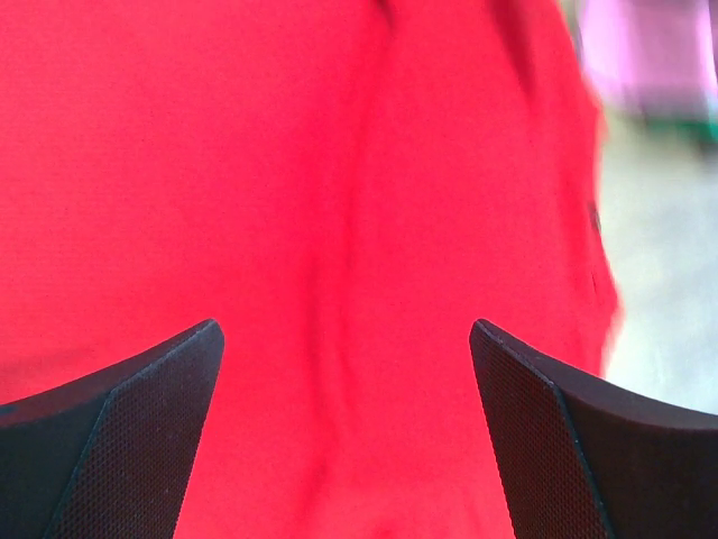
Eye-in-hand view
Input: is point column 85, row 390 behind point column 220, row 157 depth-wise
(yes/no)
Output: No.
Input: What is the depth value of point column 462, row 198?
Output: About 0.336 m.
Input: Is point column 568, row 308 less than 0.2 m out from the lens? (yes/no)
Output: No.
Input: Report the depth value at point column 152, row 386.
Output: About 0.101 m.
Input: Quick one: depth of point column 605, row 83?
Output: About 0.416 m.
Input: Estimate how far from the lens point column 423, row 265 is.
Output: About 0.319 m.
